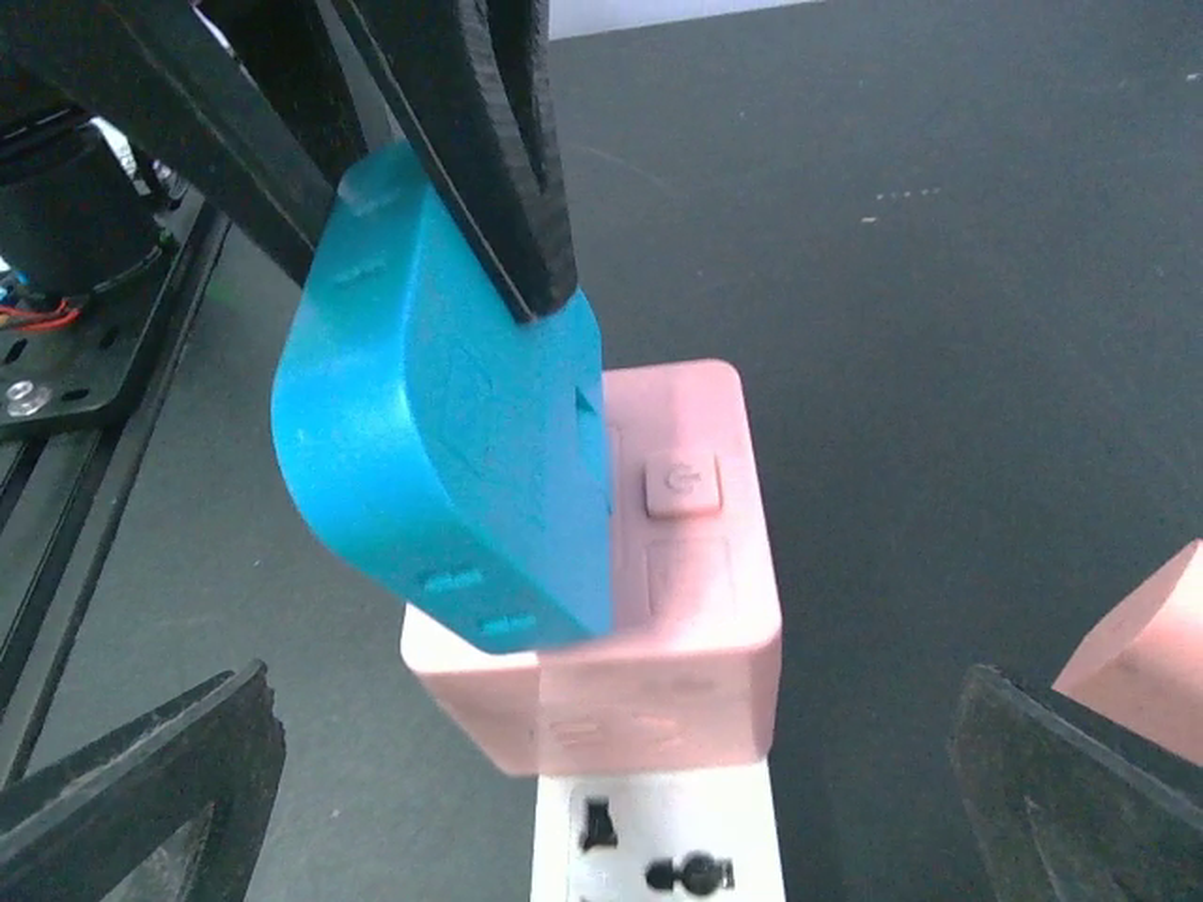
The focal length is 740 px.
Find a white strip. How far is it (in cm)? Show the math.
Position in the image: (656, 848)
Edge pixels: (534, 830), (775, 830)
Size in pixels = 775 - 534 = 241 px
Physical size: about 4.7 cm
Depth = focal length * physical size / size in pixels = 740 * 4.7 / 241 = 14.4 cm
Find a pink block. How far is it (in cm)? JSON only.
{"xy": [698, 600], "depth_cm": 11.1}
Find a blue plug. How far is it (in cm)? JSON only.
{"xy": [440, 468], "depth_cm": 7.2}
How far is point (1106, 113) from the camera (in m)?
0.377
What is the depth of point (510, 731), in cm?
13.1
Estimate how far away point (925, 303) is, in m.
0.291
